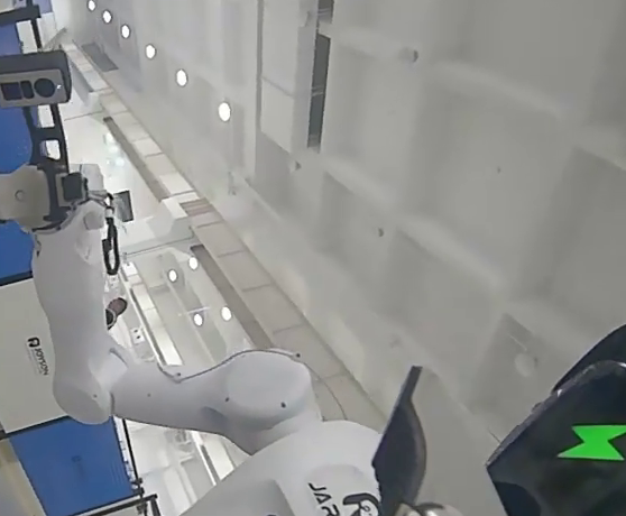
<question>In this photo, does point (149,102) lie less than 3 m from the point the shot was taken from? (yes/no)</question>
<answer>No.</answer>
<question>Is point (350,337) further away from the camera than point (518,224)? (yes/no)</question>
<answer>Yes.</answer>
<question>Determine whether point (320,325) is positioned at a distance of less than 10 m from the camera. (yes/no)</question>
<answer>Yes.</answer>
